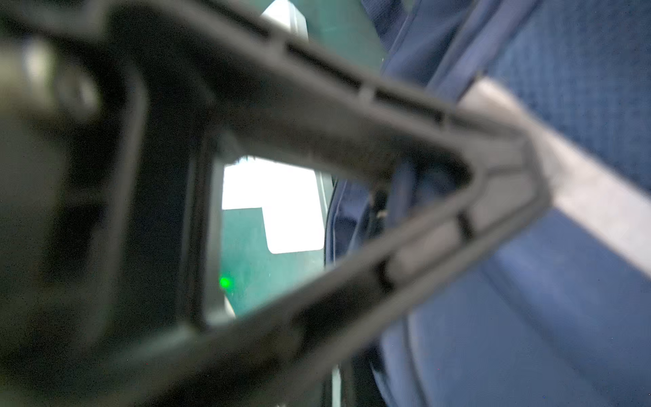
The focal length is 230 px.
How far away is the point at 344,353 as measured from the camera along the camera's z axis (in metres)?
0.045

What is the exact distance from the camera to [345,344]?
0.148 ft

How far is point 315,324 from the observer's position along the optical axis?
4.6 centimetres

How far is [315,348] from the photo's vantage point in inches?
1.78

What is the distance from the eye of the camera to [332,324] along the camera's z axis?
0.152ft

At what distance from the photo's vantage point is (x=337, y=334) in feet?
0.150

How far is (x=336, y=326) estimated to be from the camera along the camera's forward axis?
46 millimetres

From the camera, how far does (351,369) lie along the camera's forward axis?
71 millimetres
